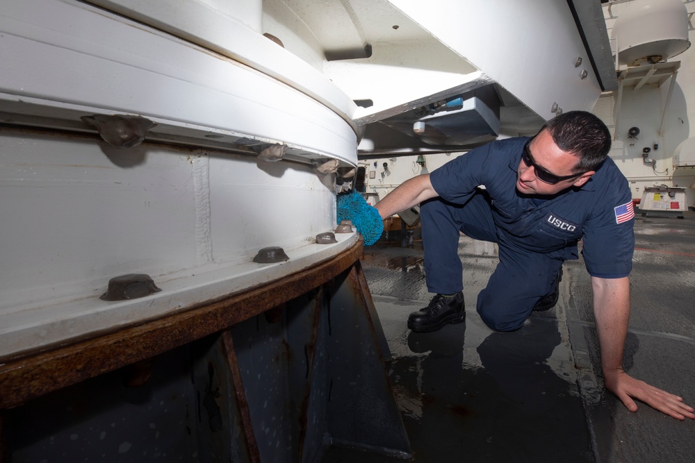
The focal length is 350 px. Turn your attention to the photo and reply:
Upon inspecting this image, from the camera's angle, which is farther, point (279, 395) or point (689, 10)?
point (689, 10)

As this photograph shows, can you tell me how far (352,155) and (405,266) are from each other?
2105 mm

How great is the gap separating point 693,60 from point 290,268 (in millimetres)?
11223

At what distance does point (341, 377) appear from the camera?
0.94 metres

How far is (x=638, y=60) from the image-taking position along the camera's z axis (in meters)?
6.86

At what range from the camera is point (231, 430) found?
55cm

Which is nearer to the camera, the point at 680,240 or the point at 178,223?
the point at 178,223

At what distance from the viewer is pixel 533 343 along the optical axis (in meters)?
1.51

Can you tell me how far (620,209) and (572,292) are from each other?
1.20m

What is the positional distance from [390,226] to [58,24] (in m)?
4.20

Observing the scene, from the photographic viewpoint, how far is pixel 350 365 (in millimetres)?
931

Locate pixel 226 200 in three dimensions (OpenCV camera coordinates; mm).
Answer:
(-218, -57, 630)

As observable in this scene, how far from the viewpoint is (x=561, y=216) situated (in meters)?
1.35

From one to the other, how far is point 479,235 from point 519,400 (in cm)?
93

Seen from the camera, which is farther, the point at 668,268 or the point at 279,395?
the point at 668,268

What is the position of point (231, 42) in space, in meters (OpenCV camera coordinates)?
(-0.19, -0.30, 0.56)

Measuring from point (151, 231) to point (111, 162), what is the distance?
0.11m

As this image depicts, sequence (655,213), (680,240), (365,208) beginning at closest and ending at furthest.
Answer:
(365,208) → (680,240) → (655,213)

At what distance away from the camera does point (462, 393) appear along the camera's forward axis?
3.83 feet

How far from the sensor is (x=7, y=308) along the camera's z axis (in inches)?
15.5

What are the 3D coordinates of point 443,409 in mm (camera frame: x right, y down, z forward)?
(303, 561, 1094)

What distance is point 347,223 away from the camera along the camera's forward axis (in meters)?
1.08

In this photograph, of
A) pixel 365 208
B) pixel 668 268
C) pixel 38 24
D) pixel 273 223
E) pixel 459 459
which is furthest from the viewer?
pixel 668 268
